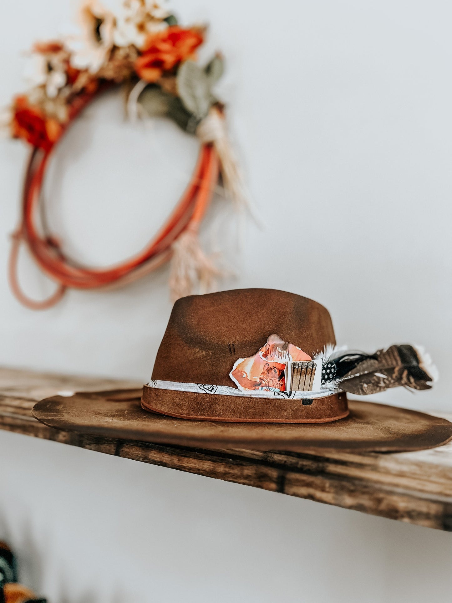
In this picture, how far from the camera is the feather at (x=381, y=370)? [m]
About 0.568 metres from the camera.

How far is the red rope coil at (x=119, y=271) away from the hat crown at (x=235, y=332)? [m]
Looks like 0.329 metres.

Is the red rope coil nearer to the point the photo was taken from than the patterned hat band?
No

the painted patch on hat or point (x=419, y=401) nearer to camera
Pretty sure it's the painted patch on hat.

